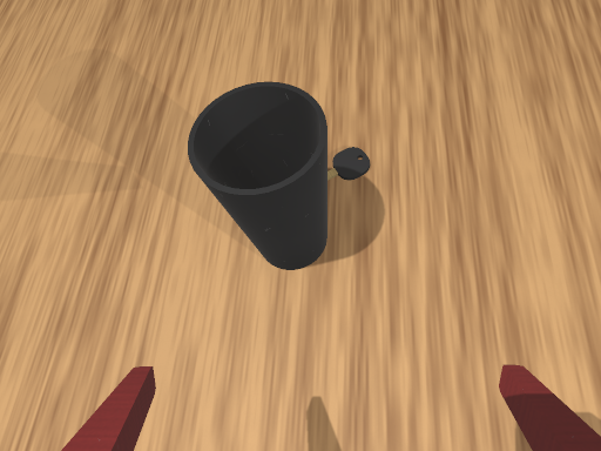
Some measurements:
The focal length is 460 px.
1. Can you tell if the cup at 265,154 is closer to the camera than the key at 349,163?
Yes.
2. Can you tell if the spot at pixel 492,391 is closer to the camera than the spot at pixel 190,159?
No.
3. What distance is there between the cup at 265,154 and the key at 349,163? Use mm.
About 80 mm.
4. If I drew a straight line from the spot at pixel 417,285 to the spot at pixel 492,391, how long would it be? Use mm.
About 70 mm.
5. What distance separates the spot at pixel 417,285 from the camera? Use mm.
About 280 mm.
